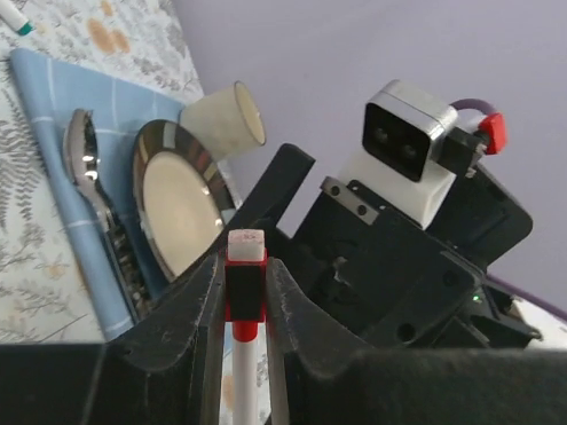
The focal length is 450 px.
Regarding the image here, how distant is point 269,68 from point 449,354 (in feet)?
2.391

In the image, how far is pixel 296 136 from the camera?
28.39 inches

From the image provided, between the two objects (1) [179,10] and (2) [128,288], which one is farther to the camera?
(1) [179,10]

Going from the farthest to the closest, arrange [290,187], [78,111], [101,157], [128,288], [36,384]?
[101,157], [128,288], [78,111], [290,187], [36,384]

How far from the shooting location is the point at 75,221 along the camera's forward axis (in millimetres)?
326

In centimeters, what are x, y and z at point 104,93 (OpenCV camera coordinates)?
(-16.7, -11.2, 40.9)

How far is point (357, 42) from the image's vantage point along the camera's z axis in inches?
27.08

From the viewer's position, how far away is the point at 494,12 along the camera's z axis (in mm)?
641

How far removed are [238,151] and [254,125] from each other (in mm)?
42

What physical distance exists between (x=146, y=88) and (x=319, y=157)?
0.311 m

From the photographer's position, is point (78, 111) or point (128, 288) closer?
point (78, 111)

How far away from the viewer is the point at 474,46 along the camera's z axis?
0.651 m

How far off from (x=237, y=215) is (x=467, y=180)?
147mm

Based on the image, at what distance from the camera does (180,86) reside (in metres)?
0.618

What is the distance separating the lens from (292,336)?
84mm

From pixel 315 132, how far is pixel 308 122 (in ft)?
0.065

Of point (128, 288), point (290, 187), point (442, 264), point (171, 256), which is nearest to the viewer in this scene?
point (442, 264)

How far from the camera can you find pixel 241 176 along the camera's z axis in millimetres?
740

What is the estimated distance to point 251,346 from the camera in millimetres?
154

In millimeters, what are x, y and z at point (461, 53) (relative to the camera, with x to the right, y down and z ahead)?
(251, -226, 656)

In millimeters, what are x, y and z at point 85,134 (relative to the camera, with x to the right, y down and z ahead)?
(-156, -61, 343)

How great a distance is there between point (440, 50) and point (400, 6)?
8.9 cm

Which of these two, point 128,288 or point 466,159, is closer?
point 466,159
